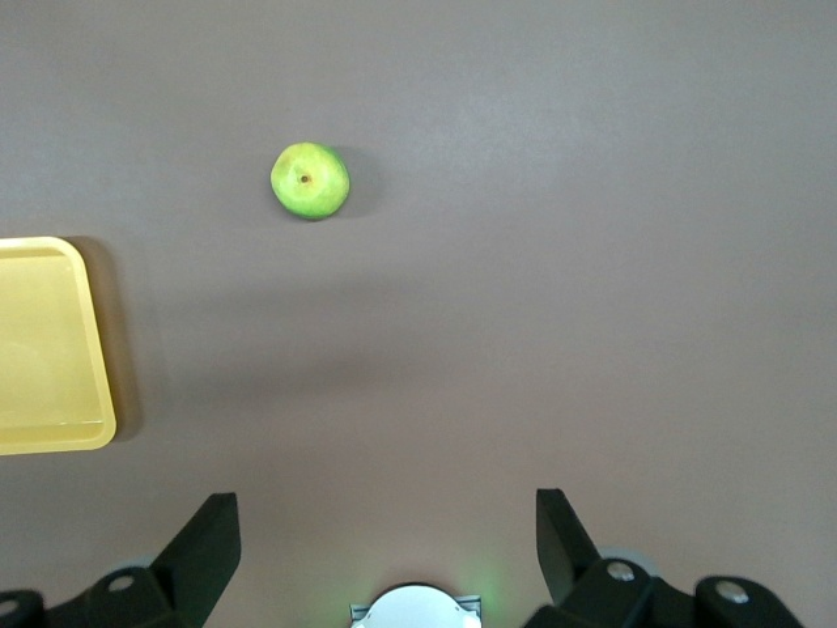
Right now, the green apple at (309, 175) is 42.8 cm from the gripper tips.
